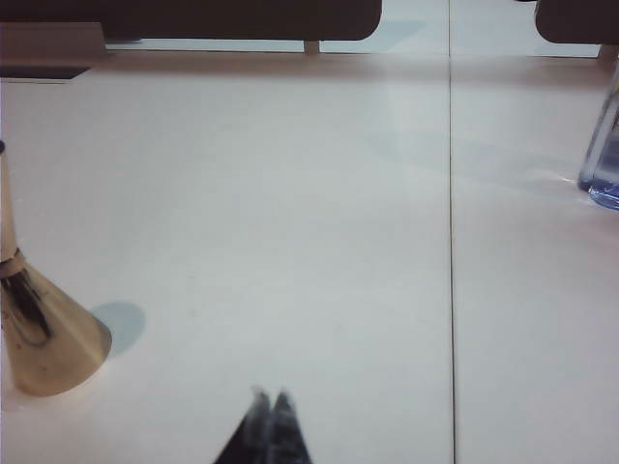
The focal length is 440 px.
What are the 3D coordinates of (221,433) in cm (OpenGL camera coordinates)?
(-4.4, -9.5, -20.6)

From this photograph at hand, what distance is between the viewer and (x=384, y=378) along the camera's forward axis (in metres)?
0.224

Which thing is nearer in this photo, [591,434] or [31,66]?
[591,434]

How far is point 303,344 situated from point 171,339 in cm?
7.5

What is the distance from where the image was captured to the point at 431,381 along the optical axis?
0.221 m

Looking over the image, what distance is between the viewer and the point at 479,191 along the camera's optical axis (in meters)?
0.352

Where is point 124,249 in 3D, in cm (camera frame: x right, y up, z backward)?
(-13.7, -1.4, -31.8)

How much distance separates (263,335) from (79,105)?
44.8 centimetres

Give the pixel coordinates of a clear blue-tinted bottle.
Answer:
(604,159)

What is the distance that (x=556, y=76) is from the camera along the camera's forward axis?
53.6 cm

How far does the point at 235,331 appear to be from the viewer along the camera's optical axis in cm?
25.4

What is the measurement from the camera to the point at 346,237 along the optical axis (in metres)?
0.316

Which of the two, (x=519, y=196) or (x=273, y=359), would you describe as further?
(x=519, y=196)

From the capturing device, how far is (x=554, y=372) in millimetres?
221

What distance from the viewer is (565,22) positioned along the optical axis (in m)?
0.559

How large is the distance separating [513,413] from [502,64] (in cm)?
50.6

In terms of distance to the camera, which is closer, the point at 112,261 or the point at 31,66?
the point at 112,261

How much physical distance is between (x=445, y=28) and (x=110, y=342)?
70.5 centimetres
